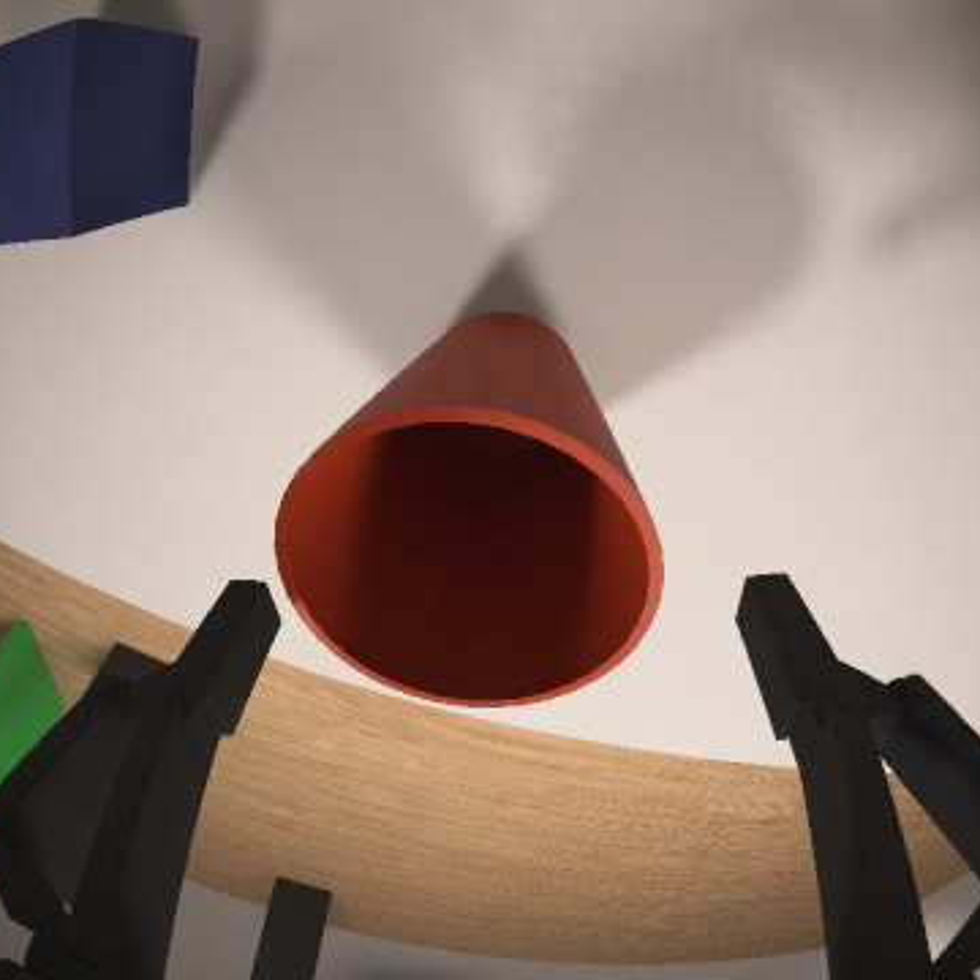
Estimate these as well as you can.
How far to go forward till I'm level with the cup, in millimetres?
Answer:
roughly 65 millimetres
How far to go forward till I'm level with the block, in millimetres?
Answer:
roughly 45 millimetres
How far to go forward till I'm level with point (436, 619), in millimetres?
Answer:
roughly 25 millimetres
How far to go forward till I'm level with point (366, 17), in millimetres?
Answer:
roughly 108 millimetres
